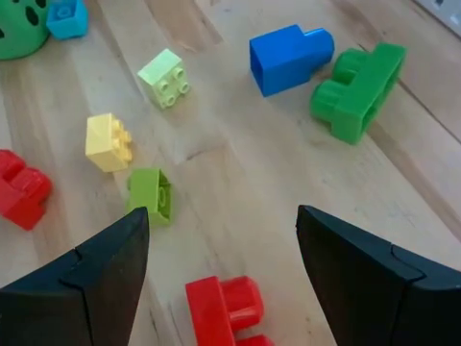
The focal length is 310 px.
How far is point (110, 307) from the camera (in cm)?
7.1
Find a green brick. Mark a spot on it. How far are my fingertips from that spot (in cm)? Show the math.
Where the fingertips would meet: at (231, 224), depth ~ 10.9 cm
Green brick: at (358, 88), depth ~ 19.8 cm
Forward = object depth - fingertip depth = 19.8 - 10.9 = 8.9 cm
Right of the fingertips ~ 9.0 cm
Down from the fingertips ~ -7.1 cm
Total distance = sqrt(forward**2 + right**2 + down**2) = sqrt(8.9**2 + 9.0**2 + (-7.1)**2) = 14.5 cm
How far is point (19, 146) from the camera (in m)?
0.274
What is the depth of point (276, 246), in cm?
19.9
